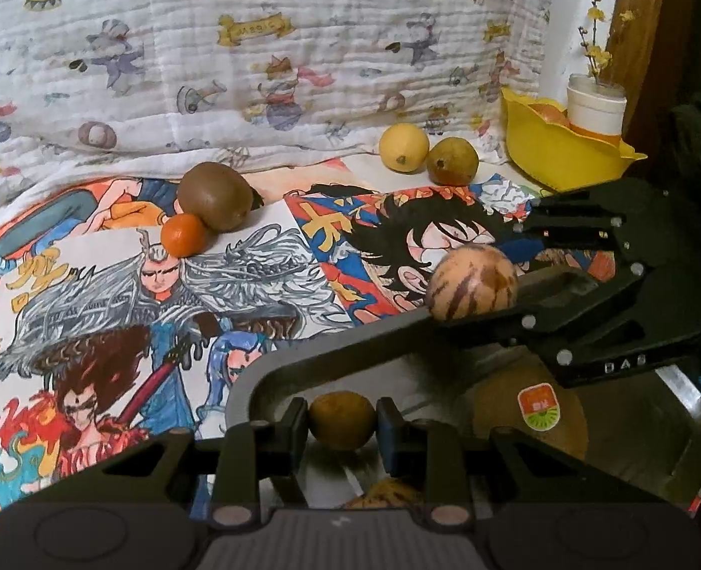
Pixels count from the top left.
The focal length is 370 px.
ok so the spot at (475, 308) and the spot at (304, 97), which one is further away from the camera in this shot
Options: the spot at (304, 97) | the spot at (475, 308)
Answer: the spot at (304, 97)
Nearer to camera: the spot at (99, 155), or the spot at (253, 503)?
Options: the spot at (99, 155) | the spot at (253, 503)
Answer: the spot at (253, 503)
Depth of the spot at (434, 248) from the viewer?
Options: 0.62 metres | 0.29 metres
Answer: 0.29 metres
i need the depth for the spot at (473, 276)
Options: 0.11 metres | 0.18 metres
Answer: 0.18 metres
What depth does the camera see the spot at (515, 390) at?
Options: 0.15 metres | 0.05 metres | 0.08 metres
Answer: 0.15 metres
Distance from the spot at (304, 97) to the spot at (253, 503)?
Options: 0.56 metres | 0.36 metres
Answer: 0.36 metres
